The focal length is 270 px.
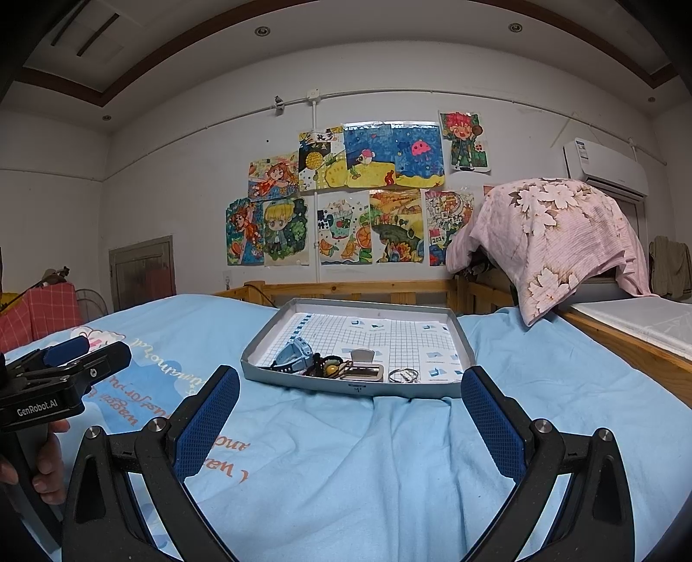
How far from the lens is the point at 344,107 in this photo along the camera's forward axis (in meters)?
1.196

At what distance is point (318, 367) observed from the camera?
389mm

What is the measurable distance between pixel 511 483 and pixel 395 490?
0.097m

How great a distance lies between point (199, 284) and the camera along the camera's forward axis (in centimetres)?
146.7

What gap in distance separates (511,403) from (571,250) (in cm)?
55.2

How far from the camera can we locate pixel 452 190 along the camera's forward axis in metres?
1.184

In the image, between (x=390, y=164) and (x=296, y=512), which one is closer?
(x=296, y=512)

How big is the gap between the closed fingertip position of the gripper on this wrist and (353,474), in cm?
14.0

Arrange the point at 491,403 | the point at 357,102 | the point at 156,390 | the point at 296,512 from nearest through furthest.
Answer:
the point at 491,403
the point at 296,512
the point at 156,390
the point at 357,102

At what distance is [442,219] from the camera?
121.4cm

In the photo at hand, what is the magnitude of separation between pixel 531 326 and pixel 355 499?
1.413ft

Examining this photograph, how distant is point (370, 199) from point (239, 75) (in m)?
1.319

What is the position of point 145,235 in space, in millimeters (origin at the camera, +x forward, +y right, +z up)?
(1499, -1487, 413)

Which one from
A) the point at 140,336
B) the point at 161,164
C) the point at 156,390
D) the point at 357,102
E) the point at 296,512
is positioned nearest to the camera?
the point at 296,512

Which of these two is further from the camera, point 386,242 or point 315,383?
point 386,242

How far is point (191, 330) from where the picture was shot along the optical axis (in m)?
0.432

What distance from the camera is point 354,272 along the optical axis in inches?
51.79

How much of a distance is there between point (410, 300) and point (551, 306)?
0.845m

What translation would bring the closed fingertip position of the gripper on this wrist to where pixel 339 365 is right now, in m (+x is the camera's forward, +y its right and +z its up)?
(0.237, -0.013, -0.068)

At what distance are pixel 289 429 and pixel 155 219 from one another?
1881 millimetres

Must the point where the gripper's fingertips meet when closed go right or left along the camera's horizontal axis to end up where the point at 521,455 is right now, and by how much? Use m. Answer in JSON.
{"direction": "right", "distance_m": 0.049}

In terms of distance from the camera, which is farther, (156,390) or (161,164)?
(161,164)

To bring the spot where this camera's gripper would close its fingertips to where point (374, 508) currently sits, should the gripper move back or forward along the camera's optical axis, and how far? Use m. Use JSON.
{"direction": "forward", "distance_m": 0.023}

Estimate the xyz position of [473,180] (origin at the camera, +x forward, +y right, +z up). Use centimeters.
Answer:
(115.7, 63.3, 56.6)

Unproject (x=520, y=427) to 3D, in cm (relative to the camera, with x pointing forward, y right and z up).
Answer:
(6.1, 5.3, -4.2)

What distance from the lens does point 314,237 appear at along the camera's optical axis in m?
1.320

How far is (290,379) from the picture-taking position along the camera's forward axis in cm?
35.6
